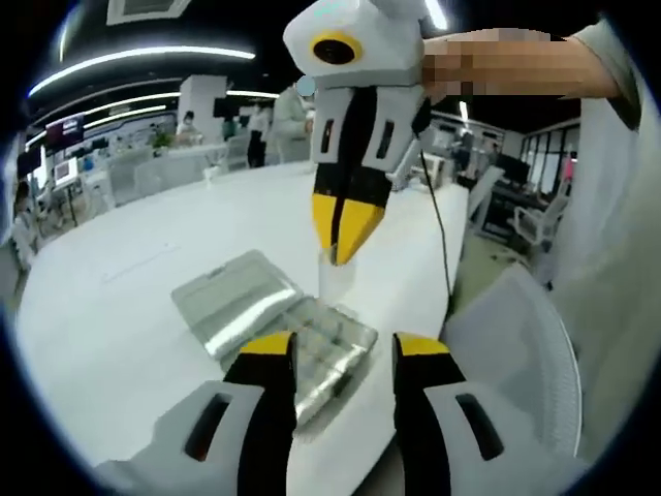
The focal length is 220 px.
From the camera, how far is point (x=509, y=230)?
about 2.39 m
Which is farther away in this picture, point (x=521, y=186) or point (x=288, y=105)?
point (x=521, y=186)
Depth check: is point (x=337, y=115) in front of point (x=345, y=69) from the camera's point of view? True or false?
false
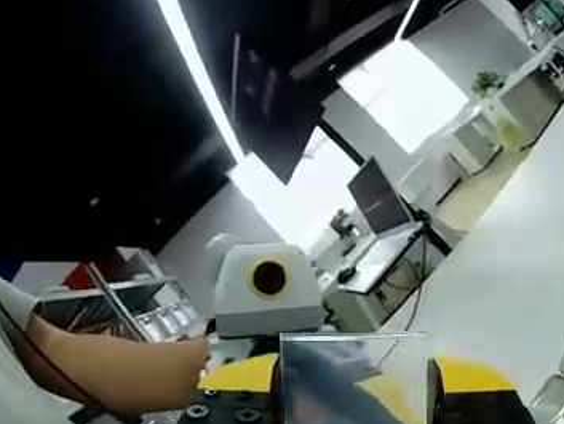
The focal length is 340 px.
From the camera, how far is point (x=213, y=362)?
about 0.19 m
Which is farther away in this picture, point (x=270, y=37) or point (x=363, y=39)?
point (x=363, y=39)
Depth check: is point (x=211, y=50) in front of point (x=198, y=205) from the camera's point of view? True or false?
true
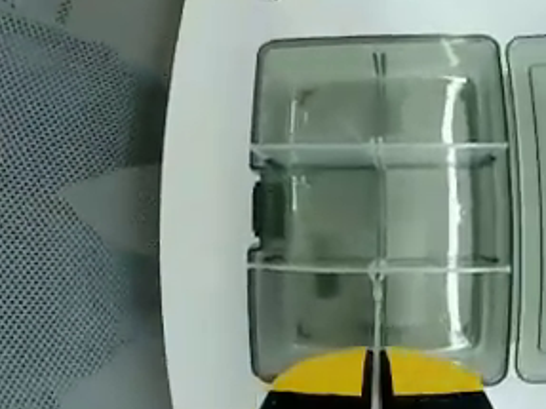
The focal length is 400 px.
From the camera, how far is the thin divider at (x=375, y=312)?
about 0.21 m
Which is farther away in this picture, point (x=208, y=366) or point (x=282, y=54)?
point (x=208, y=366)
